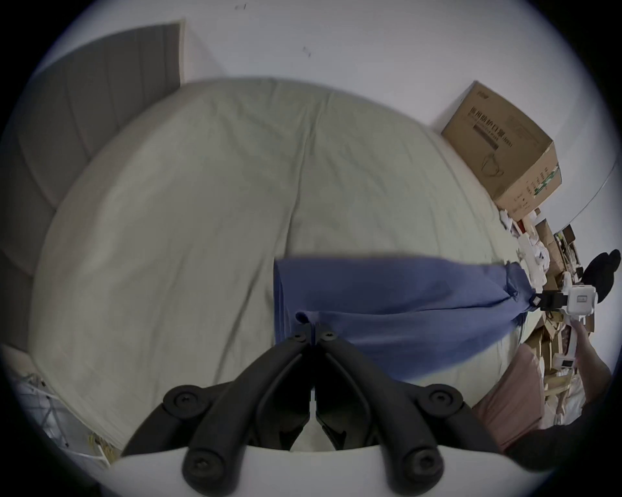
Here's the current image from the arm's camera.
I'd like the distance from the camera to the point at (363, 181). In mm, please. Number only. 298
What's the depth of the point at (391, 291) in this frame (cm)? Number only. 18.5
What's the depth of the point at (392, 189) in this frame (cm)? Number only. 31.1
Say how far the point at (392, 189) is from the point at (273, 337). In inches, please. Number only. 12.2
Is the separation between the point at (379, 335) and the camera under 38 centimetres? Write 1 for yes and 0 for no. 1
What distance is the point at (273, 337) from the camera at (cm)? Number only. 15.6
